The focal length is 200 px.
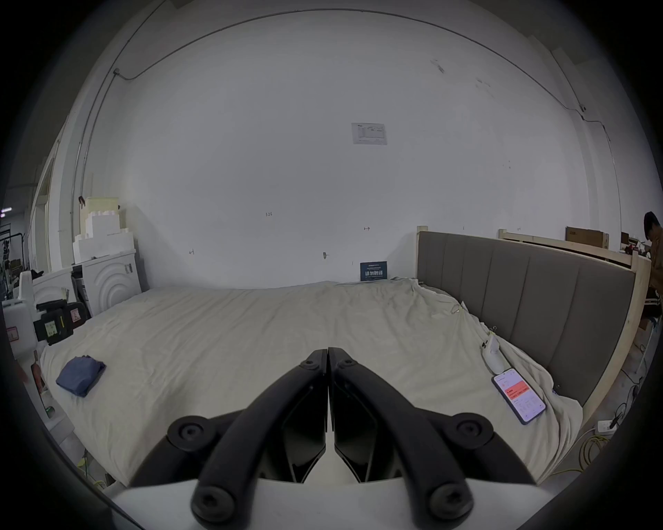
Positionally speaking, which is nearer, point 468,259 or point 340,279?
point 468,259

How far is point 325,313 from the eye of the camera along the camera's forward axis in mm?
779

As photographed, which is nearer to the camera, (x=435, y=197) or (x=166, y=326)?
(x=166, y=326)

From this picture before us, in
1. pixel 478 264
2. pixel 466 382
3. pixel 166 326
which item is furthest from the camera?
pixel 166 326

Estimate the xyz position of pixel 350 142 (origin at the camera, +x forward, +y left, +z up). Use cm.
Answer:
(109.4, -11.8, 78.3)

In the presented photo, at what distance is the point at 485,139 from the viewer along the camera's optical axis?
106.7cm

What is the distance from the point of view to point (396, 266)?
1254 mm

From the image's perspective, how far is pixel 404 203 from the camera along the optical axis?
3.865ft

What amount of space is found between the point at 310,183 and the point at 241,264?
2.264 ft

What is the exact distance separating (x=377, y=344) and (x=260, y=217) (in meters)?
1.02

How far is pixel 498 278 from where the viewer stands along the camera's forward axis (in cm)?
46.2

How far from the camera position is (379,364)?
459mm

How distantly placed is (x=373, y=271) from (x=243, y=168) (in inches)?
43.16

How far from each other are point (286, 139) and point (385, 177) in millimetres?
685

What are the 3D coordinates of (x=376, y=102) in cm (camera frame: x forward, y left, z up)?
(102.9, -31.2, 112.9)

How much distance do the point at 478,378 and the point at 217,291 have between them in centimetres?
136.8

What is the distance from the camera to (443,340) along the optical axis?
0.51 metres

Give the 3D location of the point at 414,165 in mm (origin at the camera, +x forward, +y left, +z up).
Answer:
(1127, -551, 667)

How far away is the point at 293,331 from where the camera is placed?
0.66m

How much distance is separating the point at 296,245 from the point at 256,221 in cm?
30.6

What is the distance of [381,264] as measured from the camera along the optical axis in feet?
4.10

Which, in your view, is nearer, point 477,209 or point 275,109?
point 275,109

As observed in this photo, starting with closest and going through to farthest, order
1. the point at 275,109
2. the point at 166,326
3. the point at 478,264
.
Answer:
1. the point at 478,264
2. the point at 166,326
3. the point at 275,109
